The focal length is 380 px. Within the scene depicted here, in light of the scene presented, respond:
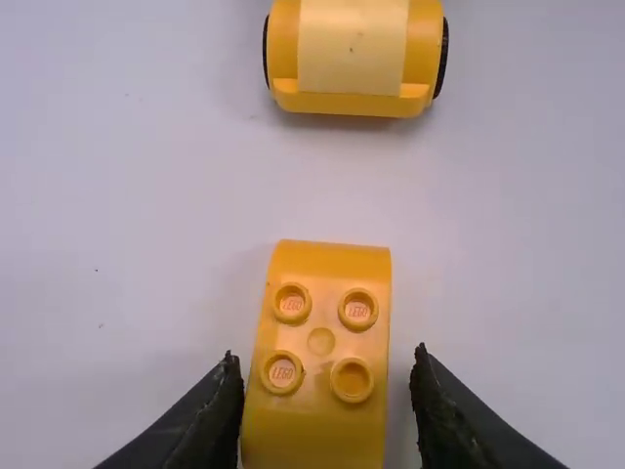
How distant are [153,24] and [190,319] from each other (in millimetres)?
138

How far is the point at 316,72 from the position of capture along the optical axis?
0.118 m

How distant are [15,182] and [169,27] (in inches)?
3.59

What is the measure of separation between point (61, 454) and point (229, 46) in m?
0.156

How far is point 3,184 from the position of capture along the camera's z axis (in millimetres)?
139

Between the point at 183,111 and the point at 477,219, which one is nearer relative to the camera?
the point at 477,219

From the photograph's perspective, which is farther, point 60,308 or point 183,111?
point 183,111

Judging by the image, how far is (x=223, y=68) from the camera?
15.7 cm

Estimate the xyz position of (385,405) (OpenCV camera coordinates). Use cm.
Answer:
(1.4, 3.6, 8.2)

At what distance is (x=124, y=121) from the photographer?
14.8 cm

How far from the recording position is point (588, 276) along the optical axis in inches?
4.51

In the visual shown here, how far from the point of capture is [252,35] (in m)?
0.164

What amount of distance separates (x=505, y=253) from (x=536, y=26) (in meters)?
0.107

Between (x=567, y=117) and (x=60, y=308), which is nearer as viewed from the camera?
(x=60, y=308)

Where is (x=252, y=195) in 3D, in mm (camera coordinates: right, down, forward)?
(-24, -15, 132)

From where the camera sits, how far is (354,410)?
81mm

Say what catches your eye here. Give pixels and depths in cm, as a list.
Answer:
- curved block (320, 342): 8.7 cm

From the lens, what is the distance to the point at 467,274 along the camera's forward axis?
0.383 ft
